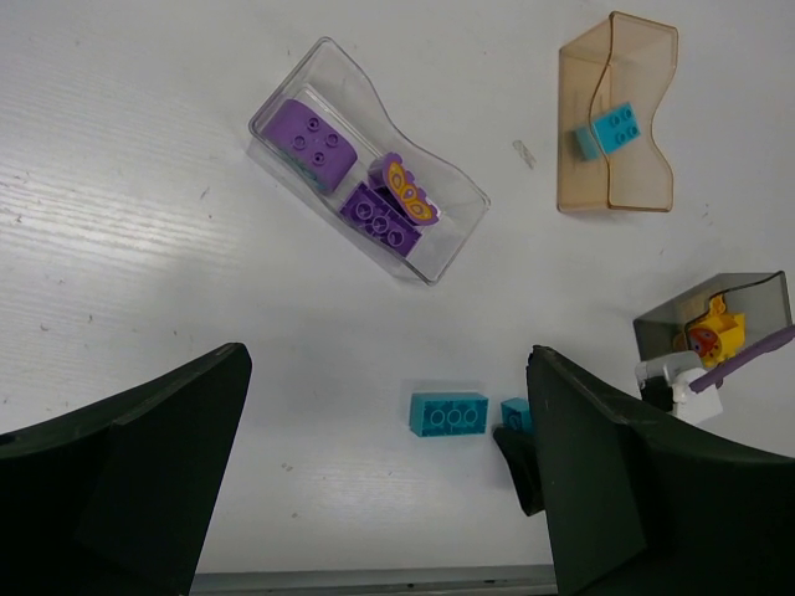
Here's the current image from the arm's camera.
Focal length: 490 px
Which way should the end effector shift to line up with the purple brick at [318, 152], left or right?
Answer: Left
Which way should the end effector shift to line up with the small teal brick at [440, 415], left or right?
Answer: Right
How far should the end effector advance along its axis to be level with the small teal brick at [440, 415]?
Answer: 10.2 centimeters
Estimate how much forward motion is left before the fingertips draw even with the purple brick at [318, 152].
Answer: 20.1 centimeters
